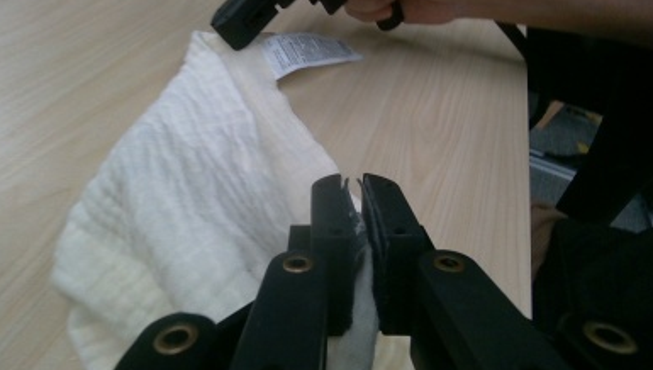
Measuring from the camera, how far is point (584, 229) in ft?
1.00

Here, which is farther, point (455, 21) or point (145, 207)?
point (455, 21)

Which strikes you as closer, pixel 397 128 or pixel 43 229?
pixel 43 229

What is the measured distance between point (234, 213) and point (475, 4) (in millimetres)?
245

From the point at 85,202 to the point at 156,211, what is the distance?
0.04 metres

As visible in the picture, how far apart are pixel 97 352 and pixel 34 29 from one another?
0.24 metres

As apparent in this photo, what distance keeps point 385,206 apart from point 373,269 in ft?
0.05

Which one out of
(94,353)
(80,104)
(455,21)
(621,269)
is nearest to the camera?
(94,353)

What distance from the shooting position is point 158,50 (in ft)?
0.86

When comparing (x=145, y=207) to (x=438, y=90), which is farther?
(x=438, y=90)

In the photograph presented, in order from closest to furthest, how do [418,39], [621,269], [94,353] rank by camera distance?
[94,353] → [621,269] → [418,39]

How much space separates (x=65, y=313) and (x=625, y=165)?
49.1 cm

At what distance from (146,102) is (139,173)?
8.6 centimetres

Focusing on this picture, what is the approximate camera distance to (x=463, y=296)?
0.202 feet

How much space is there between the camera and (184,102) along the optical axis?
7.87 inches

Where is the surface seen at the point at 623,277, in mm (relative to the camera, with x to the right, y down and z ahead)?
(205, 64, 258)

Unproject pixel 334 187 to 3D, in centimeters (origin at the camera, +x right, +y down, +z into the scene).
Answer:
(0.2, 0.1, 9.9)

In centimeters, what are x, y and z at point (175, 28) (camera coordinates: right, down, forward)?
(-11.9, -12.3, 28.2)

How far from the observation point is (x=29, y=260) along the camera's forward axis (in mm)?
155

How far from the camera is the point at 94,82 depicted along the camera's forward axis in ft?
0.75

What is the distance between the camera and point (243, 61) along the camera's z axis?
24.8 centimetres

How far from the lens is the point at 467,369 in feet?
0.17

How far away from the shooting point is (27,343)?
0.14m
